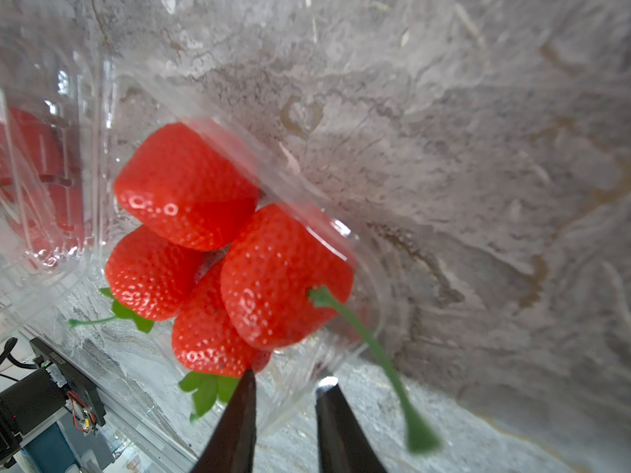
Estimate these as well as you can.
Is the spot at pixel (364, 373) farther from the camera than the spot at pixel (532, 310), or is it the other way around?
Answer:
The spot at pixel (364, 373), I'd say.
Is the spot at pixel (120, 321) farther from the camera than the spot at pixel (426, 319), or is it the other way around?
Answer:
The spot at pixel (120, 321), I'd say.
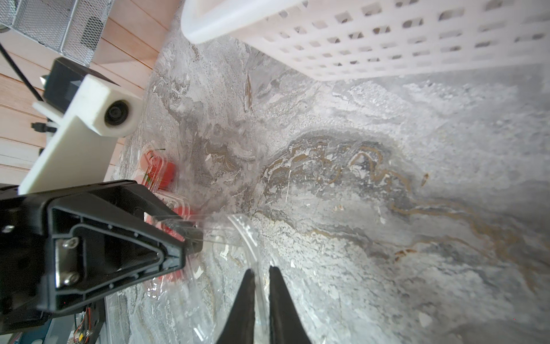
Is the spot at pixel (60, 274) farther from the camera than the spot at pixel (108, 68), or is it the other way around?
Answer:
The spot at pixel (108, 68), I'd say.
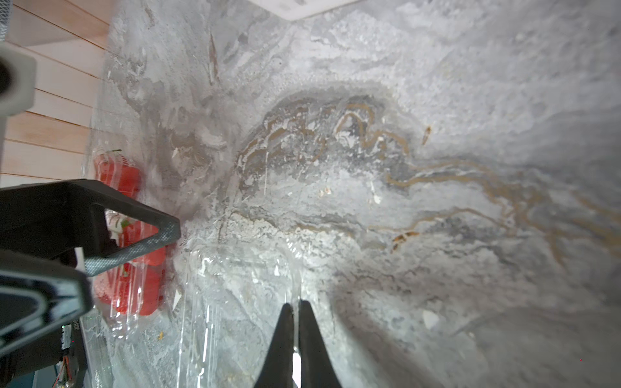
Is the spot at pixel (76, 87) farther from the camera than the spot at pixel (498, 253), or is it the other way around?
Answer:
The spot at pixel (76, 87), I'd say.
